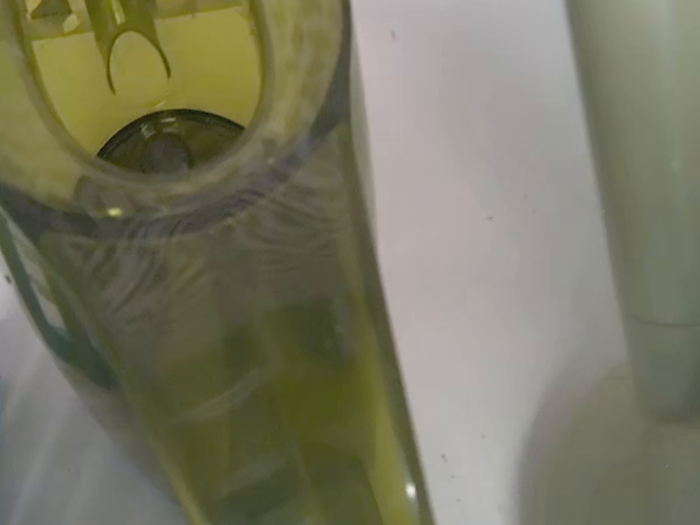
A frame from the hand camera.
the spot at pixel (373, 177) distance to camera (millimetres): 250
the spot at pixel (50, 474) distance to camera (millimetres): 174
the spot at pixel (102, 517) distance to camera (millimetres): 173
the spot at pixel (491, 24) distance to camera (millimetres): 307
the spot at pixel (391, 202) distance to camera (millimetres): 245
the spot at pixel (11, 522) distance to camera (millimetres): 165
